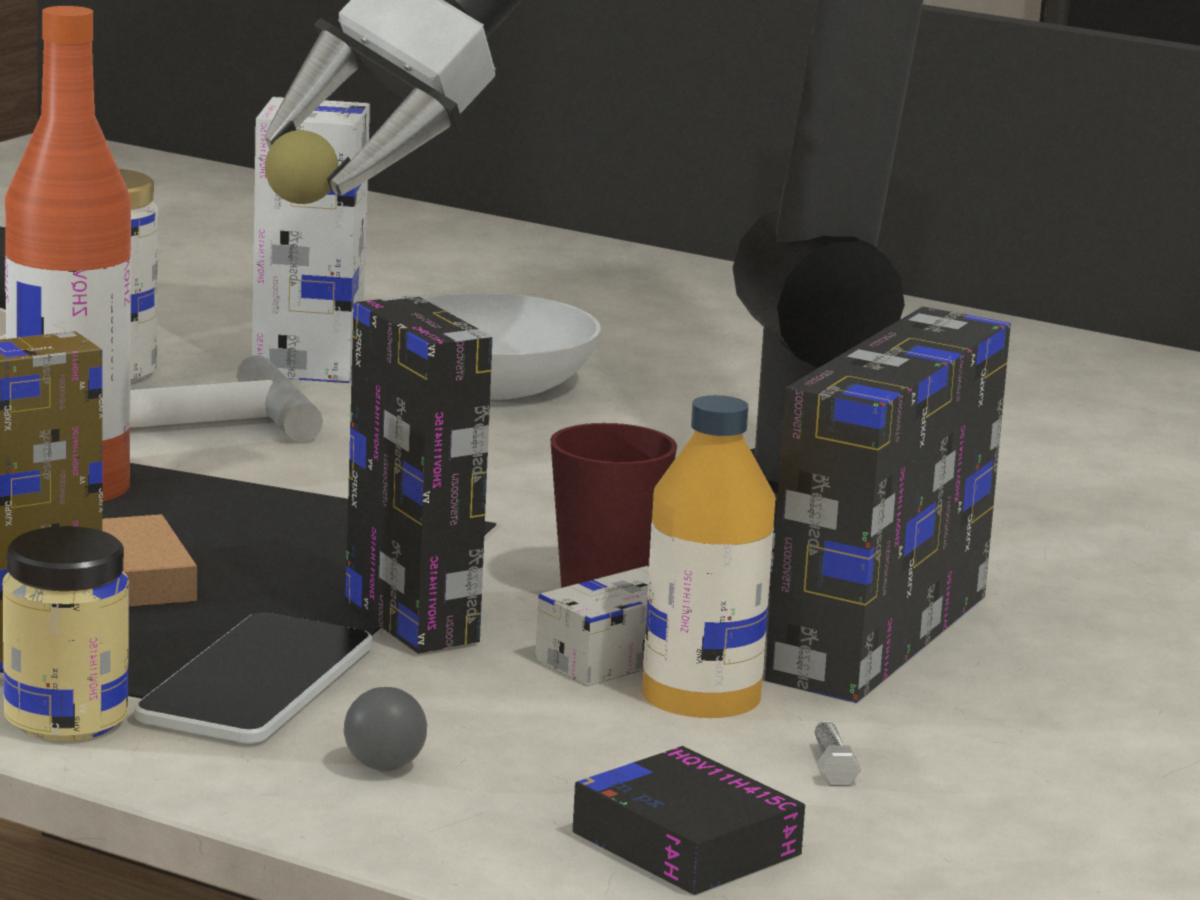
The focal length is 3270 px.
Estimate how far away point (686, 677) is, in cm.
175.4
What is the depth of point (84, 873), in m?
3.113
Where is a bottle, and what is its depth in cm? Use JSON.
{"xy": [74, 231], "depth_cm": 196.5}
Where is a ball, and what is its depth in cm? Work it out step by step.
Location: (300, 166)
Endpoints: (289, 201), (311, 132)
Size in pixels = sqrt((311 - 289)^2 + (201 - 132)^2) = 72 px
Real size: about 4.2 cm
Distance from the camera = focal length * real size / size in pixels = 3270 * 4.2 / 72 = 190.8 cm
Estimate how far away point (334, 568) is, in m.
1.940
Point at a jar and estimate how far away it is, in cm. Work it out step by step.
Location: (65, 633)
Endpoints: (66, 526), (66, 740)
Size in pixels = 740 - 526 = 214 px
Real size: about 11.1 cm
Distance from the camera = focal length * real size / size in pixels = 3270 * 11.1 / 214 = 169.6 cm
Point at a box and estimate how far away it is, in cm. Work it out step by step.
Location: (688, 819)
Endpoints: (594, 775), (777, 862)
Size in pixels = sqrt((777 - 594)^2 + (862 - 775)^2) = 203 px
Real size: about 10.0 cm
Distance from the camera = focal length * real size / size in pixels = 3270 * 10.0 / 203 = 161.1 cm
